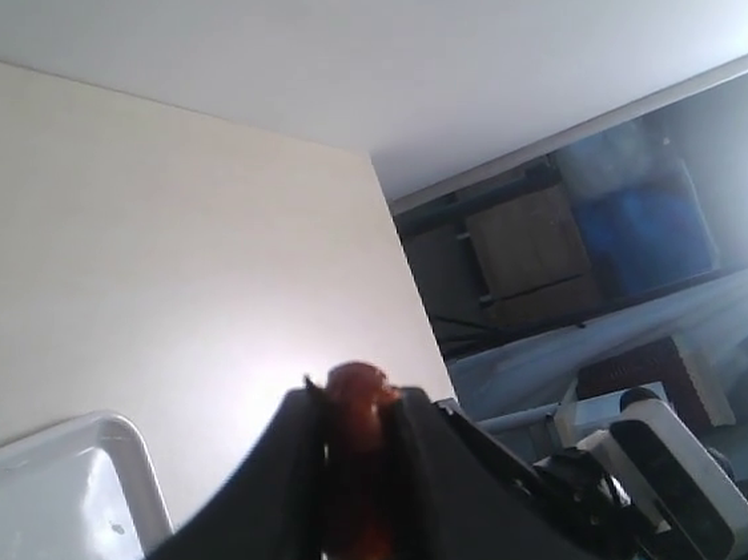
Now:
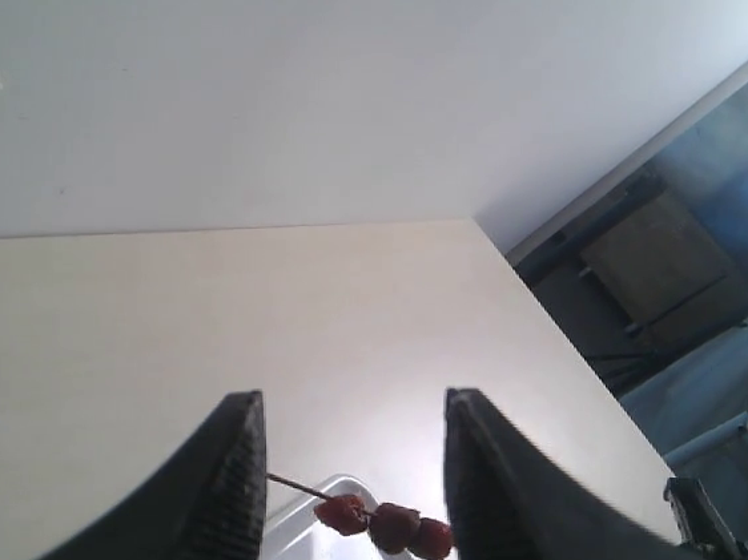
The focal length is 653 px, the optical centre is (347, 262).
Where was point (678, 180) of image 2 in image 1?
[571, 176]
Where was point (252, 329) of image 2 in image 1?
[50, 210]
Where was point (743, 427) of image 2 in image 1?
[550, 417]
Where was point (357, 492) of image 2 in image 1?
[122, 434]
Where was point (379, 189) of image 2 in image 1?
[271, 91]
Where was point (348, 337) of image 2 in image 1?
[179, 249]
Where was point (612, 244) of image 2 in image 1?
[495, 217]
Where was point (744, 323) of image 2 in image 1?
[583, 325]
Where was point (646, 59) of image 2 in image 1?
[590, 45]
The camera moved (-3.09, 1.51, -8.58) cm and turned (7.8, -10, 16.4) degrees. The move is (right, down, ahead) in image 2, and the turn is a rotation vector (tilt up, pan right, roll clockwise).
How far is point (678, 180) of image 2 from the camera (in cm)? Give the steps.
Match in image 1: (571, 176)
Lens distortion: small
Corrected for the turn = (571, 176) rotated by (-7.8, 10, -16.4) degrees = (678, 181)
Disparity in y = 181 - 180 = 1 px, too small to triangulate
Depth by eye: about 356.8 cm
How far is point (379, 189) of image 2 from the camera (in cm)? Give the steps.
Match in image 1: (271, 91)
Lens distortion: small
Corrected for the turn = (271, 91) rotated by (-7.8, 10, -16.4) degrees = (353, 195)
Disparity in x = 353 - 379 = -26 px
Pixels from centre = 353 - 347 = 6 px
Depth = (focal length * move right - pixels from centre * move ahead) / disparity = (653 * (-3.09) - 6 * (-8.58)) / (-26) = (-2017.77 - (-51.48)) / (-26) = -1966.29 / (-26) = 75.6 cm
